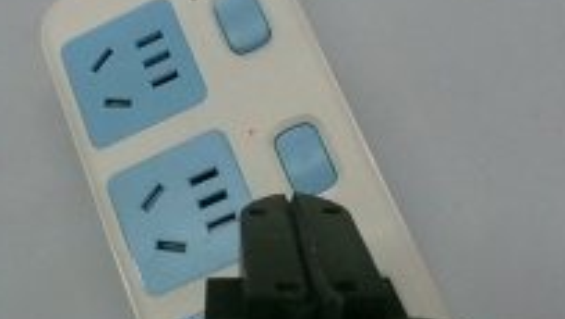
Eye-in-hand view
Point [250, 18] appears at a camera distance of 16.4 cm.
The distance from the camera to the white power strip located at [347, 148] is 15.2 cm.
From the camera, point [23, 120] is more distant than point [491, 270] by 3.0 cm.
Measured from the camera, point [474, 192] is 17.4 cm away.
The depth at point [538, 79] is 18.0 cm.
The image puts point [355, 73] at a depth of 18.8 cm.
